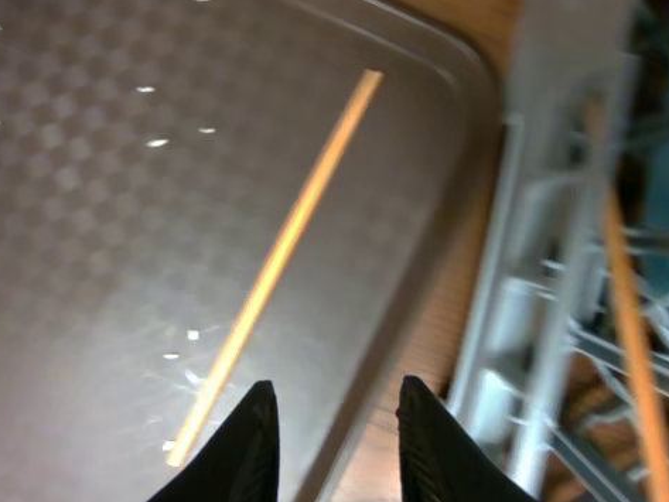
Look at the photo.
Depth reading at the spot at pixel (367, 226) in inches? Number only.
Answer:
9.7
Depth reading at the spot at pixel (40, 263) in inches? Number only.
Answer:
10.1
Depth reading at the spot at pixel (576, 252) in inches? Number only.
Answer:
5.9
Depth reading at the spot at pixel (434, 361) in inches? Number only.
Answer:
9.9
Depth reading at the spot at pixel (625, 334) in inches? Number only.
Answer:
6.6
Depth reading at the spot at pixel (307, 260) in inches? Number only.
Answer:
9.8
Let me check the distance from the spot at pixel (576, 252) to the spot at pixel (625, 334). (Unit: inches) Number only.
Answer:
1.8
How far away from the viewer does the spot at pixel (485, 406) sit in inches? Number only.
Answer:
7.6
